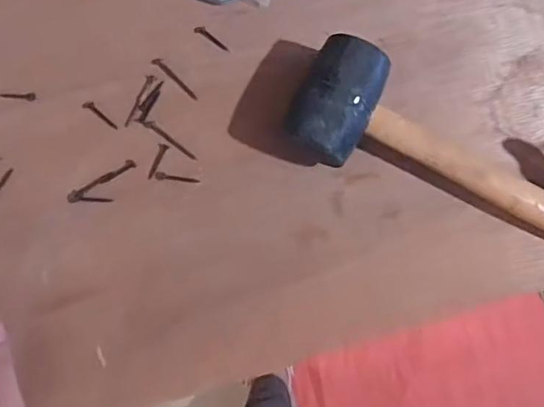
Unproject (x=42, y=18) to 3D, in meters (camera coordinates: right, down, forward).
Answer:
(-0.205, -0.165, 0.482)

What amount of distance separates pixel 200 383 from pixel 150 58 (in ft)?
0.865

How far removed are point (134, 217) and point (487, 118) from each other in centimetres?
30.6

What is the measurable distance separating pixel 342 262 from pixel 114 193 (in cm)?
19.4

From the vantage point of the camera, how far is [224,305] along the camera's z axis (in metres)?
0.466

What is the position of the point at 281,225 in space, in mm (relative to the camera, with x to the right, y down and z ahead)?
(7, 15, 472)

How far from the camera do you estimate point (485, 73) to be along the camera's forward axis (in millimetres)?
478

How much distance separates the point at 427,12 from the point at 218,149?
0.223 meters

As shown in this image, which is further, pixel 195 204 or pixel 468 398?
pixel 468 398

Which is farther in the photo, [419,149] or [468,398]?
[468,398]

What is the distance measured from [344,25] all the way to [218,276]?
0.784 ft

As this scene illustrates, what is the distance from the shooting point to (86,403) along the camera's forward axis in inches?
17.90

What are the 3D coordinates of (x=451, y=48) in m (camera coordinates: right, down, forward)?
(0.158, -0.137, 0.481)

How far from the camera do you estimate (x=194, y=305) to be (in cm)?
46.3

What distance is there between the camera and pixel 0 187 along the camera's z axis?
46.6 cm

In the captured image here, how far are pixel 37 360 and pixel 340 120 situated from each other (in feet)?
0.965

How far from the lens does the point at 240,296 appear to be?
0.468 metres

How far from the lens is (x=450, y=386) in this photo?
135.5 centimetres

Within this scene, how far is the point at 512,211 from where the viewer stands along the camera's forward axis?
449 mm

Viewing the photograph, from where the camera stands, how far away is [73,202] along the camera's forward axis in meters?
0.468
